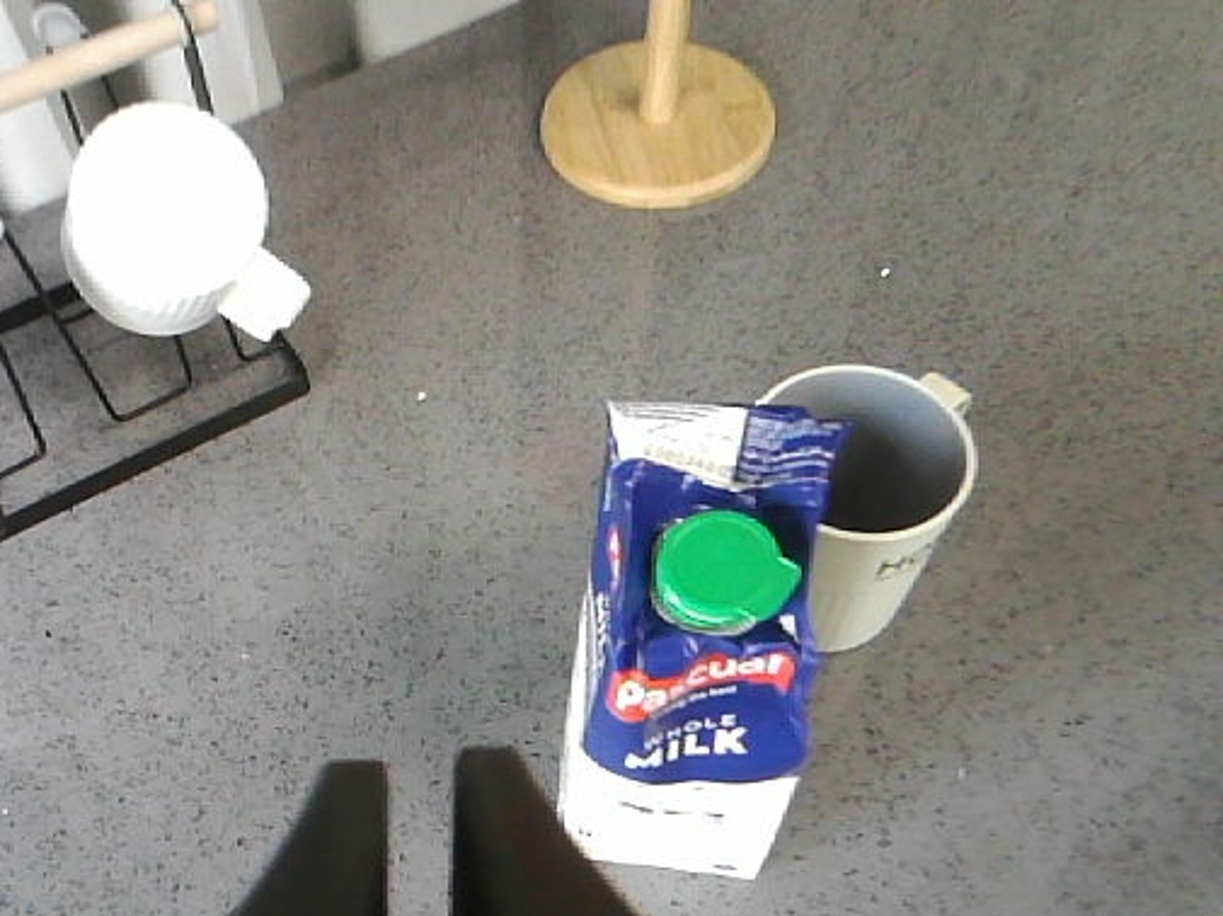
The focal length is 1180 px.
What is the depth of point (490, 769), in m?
0.107
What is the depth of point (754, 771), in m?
0.368
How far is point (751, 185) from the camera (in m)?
0.670
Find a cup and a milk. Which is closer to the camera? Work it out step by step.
Cup: pixel (873, 497), depth ≈ 50.7 cm
Milk: pixel (703, 640), depth ≈ 32.0 cm
Compare the depths: 32.0 < 50.7
Answer: milk
